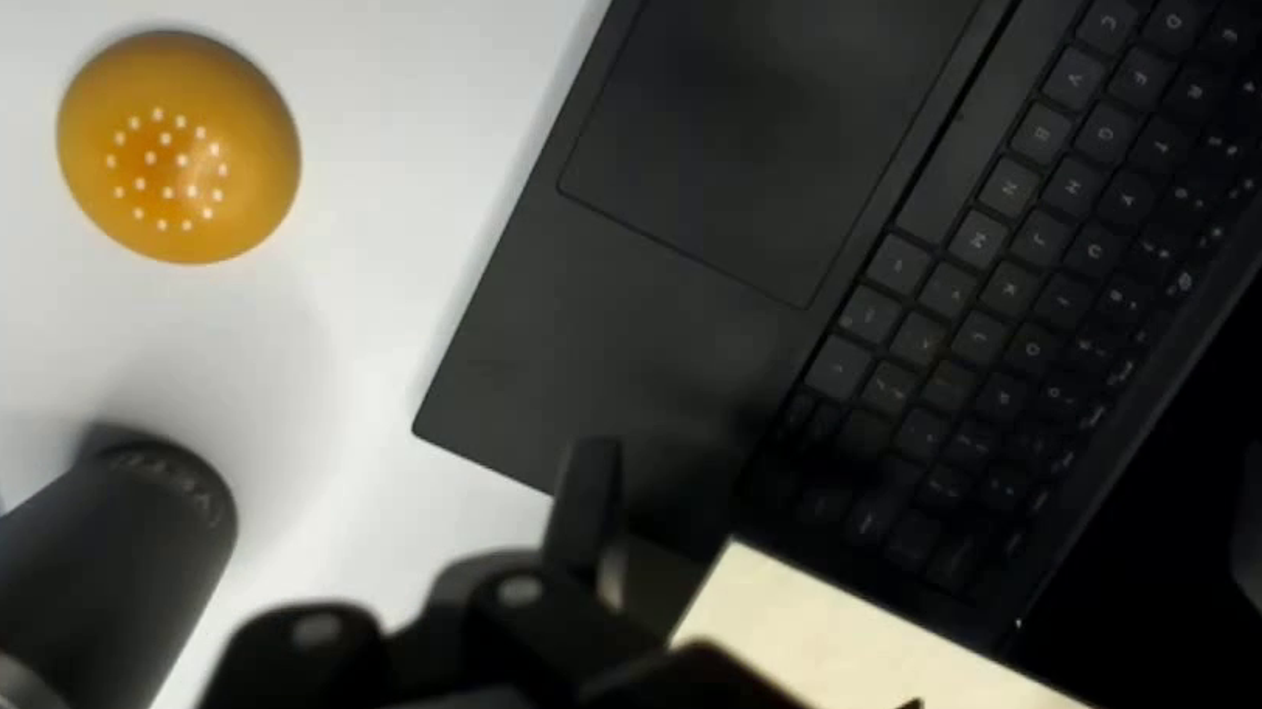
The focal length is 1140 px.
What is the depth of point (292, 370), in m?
0.376
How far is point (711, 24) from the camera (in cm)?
33.9
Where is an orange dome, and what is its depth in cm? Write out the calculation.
Location: (179, 146)
Edges: (58, 148), (300, 148)
Apparent span = 300 - 58 = 242 px
Actual span ≈ 6.9 cm
Depth = focal length * actual span / apparent span = 1140 * 6.9 / 242 = 32.5 cm
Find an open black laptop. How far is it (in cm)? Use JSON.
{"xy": [797, 101], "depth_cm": 34.8}
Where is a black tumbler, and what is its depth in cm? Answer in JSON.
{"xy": [69, 581], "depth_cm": 29.8}
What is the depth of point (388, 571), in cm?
40.2
